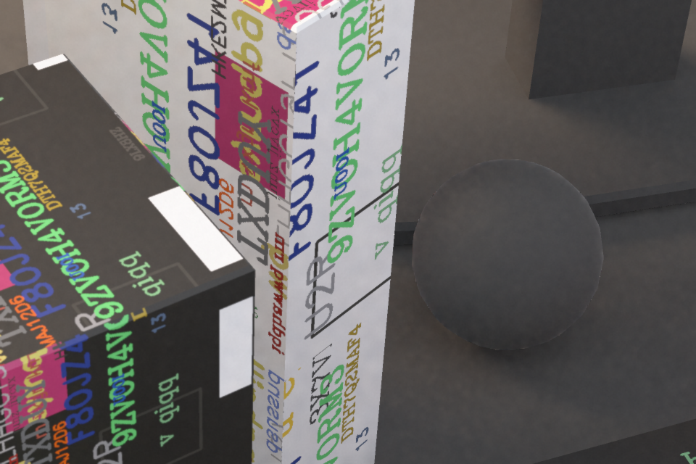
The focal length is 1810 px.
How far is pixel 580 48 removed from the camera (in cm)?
61.7

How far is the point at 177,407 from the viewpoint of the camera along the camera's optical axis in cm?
30.9

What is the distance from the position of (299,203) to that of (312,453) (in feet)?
0.304

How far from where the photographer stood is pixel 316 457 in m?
0.476

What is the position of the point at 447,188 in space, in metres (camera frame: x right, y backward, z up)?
(0.029, -0.529, 0.013)

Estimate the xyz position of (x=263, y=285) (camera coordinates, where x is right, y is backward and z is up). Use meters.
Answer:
(-0.020, -0.427, -0.013)

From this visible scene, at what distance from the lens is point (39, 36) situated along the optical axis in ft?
1.444

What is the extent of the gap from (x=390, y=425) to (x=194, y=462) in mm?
207

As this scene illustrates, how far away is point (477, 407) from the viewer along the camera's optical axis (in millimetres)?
531

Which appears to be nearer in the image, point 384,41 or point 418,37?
point 384,41

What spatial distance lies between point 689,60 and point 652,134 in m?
0.047

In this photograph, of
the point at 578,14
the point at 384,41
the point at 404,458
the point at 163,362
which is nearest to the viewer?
the point at 163,362

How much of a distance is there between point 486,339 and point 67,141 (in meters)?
0.230

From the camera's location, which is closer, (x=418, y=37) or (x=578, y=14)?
(x=578, y=14)

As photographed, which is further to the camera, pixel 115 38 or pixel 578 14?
pixel 578 14

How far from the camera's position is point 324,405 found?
0.465 meters

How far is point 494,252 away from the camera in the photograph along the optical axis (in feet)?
1.676

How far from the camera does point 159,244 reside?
0.302 meters

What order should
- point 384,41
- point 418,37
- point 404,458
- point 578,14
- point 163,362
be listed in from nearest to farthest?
point 163,362 < point 384,41 < point 404,458 < point 578,14 < point 418,37

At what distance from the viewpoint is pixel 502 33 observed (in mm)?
654

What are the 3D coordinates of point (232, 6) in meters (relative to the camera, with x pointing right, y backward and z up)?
(-0.024, -0.382, 0.048)

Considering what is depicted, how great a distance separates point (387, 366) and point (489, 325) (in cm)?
3.8
